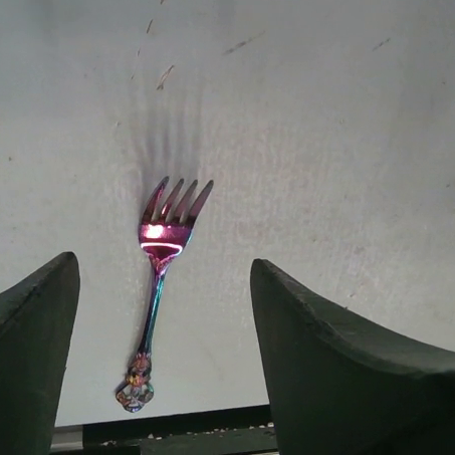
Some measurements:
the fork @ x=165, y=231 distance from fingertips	6.5 cm
